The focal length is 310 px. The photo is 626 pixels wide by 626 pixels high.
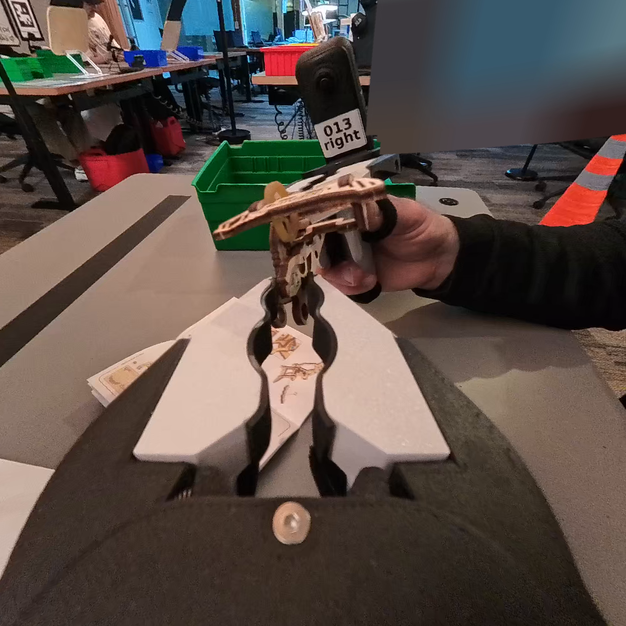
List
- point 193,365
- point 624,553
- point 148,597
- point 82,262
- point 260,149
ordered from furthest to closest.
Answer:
point 260,149 → point 82,262 → point 624,553 → point 193,365 → point 148,597

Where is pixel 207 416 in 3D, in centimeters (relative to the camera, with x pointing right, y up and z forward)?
(-2.4, -2.4, 6.9)

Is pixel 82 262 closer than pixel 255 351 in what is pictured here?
No

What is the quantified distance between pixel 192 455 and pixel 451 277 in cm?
29.8

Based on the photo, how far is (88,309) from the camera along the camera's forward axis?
0.350 meters

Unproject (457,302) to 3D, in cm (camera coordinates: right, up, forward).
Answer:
(15.0, 1.1, 33.2)

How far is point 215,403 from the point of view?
7.3cm

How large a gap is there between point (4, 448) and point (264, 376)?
0.290m

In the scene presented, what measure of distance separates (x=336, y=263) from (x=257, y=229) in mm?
213

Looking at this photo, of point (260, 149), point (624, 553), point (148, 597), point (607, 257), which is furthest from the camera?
point (260, 149)

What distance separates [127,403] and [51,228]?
60.2 centimetres

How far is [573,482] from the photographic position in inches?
9.19

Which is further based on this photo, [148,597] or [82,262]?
[82,262]

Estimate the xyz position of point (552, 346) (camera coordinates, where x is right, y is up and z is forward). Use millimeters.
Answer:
(241, -34, 329)

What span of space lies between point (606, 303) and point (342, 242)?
0.277m

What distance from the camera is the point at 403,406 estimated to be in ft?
0.245

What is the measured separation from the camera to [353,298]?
0.287 meters

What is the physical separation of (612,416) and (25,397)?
50.9 cm

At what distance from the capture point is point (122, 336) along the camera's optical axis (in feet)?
1.048

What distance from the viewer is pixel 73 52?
6.146ft

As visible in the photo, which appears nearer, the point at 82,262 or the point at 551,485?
the point at 551,485

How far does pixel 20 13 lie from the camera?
7.495ft

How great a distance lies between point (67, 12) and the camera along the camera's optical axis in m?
1.732
